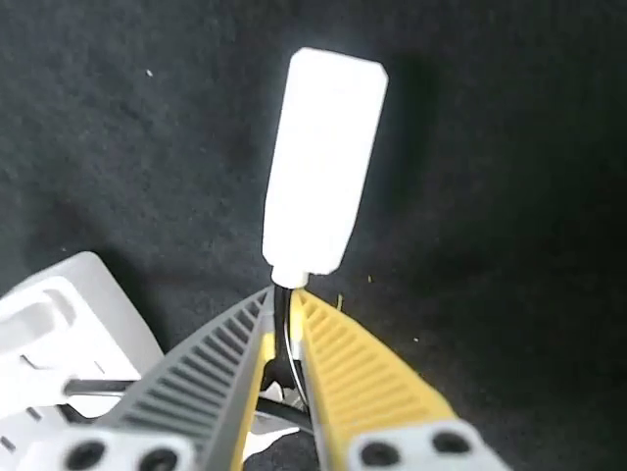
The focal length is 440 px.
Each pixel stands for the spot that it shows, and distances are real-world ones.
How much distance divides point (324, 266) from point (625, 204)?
90 mm

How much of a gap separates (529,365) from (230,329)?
10.3cm

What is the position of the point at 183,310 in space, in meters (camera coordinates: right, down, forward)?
(-0.039, 0.026, 0.146)

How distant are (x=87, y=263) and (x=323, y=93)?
0.09m

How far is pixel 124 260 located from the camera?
0.14 meters

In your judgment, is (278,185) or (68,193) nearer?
(278,185)

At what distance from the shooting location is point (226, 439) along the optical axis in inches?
3.23

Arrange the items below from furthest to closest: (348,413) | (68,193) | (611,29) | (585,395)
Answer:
1. (585,395)
2. (68,193)
3. (611,29)
4. (348,413)

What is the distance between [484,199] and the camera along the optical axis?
128 mm

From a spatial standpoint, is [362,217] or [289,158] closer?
[289,158]

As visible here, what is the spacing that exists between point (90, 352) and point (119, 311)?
0.01m

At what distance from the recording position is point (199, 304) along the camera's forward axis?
145 mm

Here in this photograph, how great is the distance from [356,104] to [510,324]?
93mm

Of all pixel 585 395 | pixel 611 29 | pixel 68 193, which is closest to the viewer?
pixel 611 29

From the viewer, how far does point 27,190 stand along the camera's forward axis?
0.13m

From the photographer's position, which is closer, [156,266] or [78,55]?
[78,55]

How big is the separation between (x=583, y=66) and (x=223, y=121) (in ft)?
0.31

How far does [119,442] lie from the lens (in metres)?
0.07

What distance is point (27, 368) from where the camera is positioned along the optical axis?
0.449 feet

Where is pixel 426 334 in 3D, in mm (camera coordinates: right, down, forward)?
(40, 34, 146)

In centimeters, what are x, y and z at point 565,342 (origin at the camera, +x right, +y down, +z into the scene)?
(8.5, 3.7, 14.5)

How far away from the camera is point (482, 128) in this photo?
121mm

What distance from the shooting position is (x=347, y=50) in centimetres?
11.5
